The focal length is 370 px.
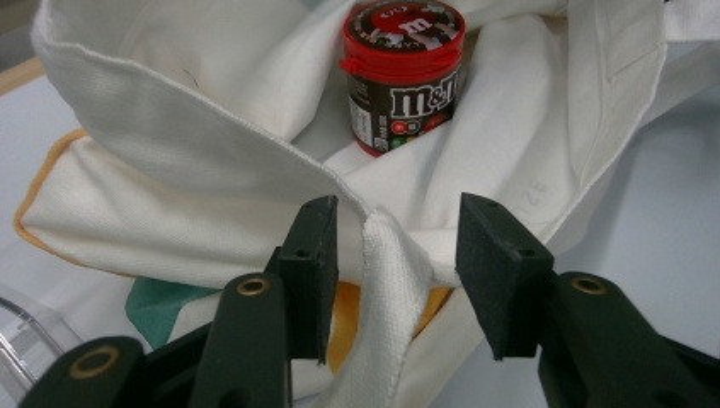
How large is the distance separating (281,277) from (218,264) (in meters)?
0.071

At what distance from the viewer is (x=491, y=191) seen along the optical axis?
181 mm

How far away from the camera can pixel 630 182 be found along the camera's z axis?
0.669 ft

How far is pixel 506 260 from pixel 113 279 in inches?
7.87

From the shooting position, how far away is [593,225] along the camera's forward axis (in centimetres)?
19.0

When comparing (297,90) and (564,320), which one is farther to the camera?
(297,90)

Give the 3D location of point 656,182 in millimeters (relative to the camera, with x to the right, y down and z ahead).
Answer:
(164, -12, 202)

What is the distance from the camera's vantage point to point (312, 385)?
0.450 feet

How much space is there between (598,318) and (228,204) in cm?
10.8

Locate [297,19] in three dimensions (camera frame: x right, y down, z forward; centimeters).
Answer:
(-3.8, -11.0, 22.0)

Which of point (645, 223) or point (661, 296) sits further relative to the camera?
point (645, 223)

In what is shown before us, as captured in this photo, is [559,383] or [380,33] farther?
[380,33]

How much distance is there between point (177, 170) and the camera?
11.3 centimetres

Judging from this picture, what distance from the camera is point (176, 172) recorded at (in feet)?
0.371

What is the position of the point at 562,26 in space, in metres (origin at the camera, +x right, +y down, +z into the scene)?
(0.141, -0.124, 0.254)

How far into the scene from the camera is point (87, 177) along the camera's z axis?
127mm

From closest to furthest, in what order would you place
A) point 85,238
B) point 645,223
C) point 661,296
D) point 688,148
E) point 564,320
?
point 564,320, point 85,238, point 661,296, point 645,223, point 688,148

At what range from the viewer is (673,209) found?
19.1cm

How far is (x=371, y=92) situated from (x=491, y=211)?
0.123 metres

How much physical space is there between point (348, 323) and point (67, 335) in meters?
0.140

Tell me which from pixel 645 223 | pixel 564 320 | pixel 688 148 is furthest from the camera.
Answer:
pixel 688 148

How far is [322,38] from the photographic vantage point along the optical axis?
0.690ft

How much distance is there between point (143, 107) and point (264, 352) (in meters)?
0.075
